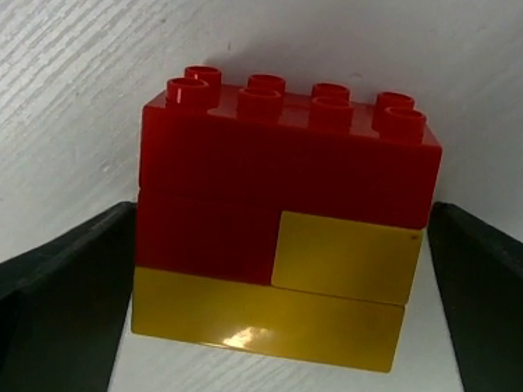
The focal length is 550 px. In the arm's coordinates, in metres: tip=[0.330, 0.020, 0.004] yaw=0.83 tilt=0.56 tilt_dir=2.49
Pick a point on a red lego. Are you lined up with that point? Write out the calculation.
Red lego: at (255, 145)
Going straight down, the gripper lands at: (283, 216)
Offset right in the picture ≈ -0.003 m
Offset up in the picture ≈ 0.028 m
Picture right, in the arm's axes = (cos(yaw), sin(yaw)) = (cos(0.83), sin(0.83)) = (0.675, 0.738)
Picture up, in the arm's axes = (-sin(yaw), cos(yaw)) = (-0.738, 0.675)
Move = offset right × picture right + offset up × picture up = -0.003 × (0.675, 0.738) + 0.028 × (-0.738, 0.675) = (-0.023, 0.017) m
Goal = tip + move = (0.330, 0.020) + (-0.023, 0.017) = (0.307, 0.037) m
Distance to move = √((-0.023)² + 0.017²) = 0.029 m
Lined up (within 0.02 m)? 0.029 ≥ 0.02, so no
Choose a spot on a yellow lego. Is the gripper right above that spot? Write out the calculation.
Yellow lego: at (178, 307)
Going straight down, the gripper lands at: (283, 216)
Offset right in the picture ≈ -0.022 m
Offset up in the picture ≈ -0.011 m
Picture right, in the arm's axes = (cos(yaw), sin(yaw)) = (cos(0.83), sin(0.83)) = (0.675, 0.738)
Picture up, in the arm's axes = (-sin(yaw), cos(yaw)) = (-0.738, 0.675)
Move = offset right × picture right + offset up × picture up = -0.022 × (0.675, 0.738) + (-0.011) × (-0.738, 0.675) = (-0.007, -0.024) m
Goal = tip + move = (0.330, 0.020) + (-0.007, -0.024) = (0.323, -0.004) m
Distance to move = √((-0.007)² + (-0.024)²) = 0.025 m
Lined up (within 0.02 m)? 0.025 ≥ 0.02, so no
